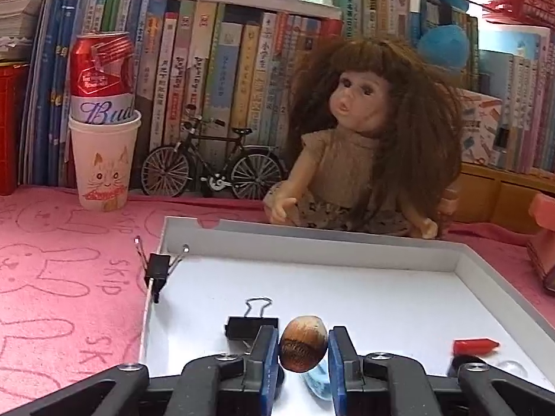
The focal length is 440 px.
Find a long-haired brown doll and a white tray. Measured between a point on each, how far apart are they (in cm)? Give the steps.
Long-haired brown doll: pixel (373, 144), depth: about 44.9 cm
White tray: pixel (402, 296), depth: about 38.7 cm
Difference across the image: about 14.9 cm
Depth difference = 44.9 - 38.7 = 6.2 cm
Total distance = sqrt(difference across the image^2 + depth difference^2) = sqrt(14.9^2 + 6.2^2) = 16.1 cm
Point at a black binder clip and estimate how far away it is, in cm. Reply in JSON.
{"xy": [155, 264], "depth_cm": 28.8}
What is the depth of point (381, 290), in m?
0.391
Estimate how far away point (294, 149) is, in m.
0.506
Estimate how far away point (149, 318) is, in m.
0.252
